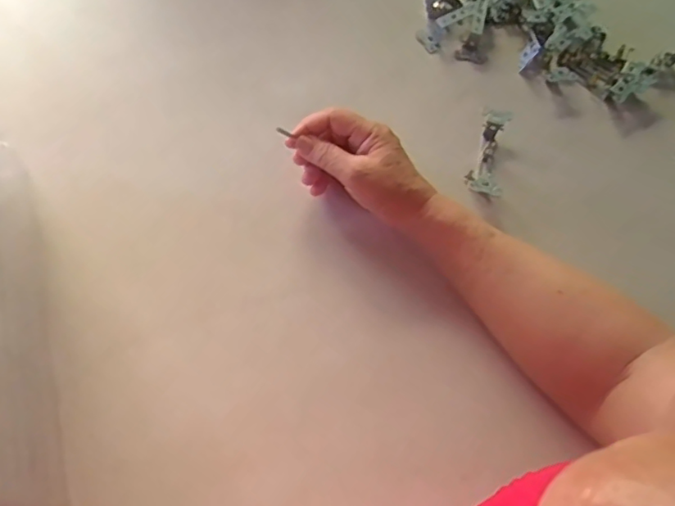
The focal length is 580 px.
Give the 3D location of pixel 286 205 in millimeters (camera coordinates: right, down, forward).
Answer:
(-50, -46, 562)

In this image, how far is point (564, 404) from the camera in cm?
47.8

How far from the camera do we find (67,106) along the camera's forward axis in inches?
23.75

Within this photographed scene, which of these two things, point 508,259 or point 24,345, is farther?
point 508,259

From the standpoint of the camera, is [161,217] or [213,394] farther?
[161,217]

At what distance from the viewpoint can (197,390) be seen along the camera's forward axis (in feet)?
1.594

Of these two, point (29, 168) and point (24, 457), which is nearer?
point (24, 457)

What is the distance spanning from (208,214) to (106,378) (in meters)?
0.176

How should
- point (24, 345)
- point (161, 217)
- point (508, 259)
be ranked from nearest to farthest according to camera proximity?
point (24, 345)
point (508, 259)
point (161, 217)

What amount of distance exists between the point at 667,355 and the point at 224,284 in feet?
1.193

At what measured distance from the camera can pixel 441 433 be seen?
18.97 inches

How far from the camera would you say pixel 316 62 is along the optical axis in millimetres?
661

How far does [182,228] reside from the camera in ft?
1.807

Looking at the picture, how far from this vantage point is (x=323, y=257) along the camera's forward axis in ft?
1.783

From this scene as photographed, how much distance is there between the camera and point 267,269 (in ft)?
1.754

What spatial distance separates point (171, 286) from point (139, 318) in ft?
0.130

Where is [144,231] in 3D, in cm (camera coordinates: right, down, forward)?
(-18.2, -2.0, 54.7)

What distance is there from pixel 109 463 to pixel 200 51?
17.73 inches

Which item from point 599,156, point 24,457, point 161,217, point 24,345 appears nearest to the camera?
point 24,457

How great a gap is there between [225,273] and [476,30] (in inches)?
15.64

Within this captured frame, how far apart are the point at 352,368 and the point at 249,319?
101mm

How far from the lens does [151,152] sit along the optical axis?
0.585 meters

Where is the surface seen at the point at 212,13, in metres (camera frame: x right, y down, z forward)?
(-0.146, -0.279, 0.676)
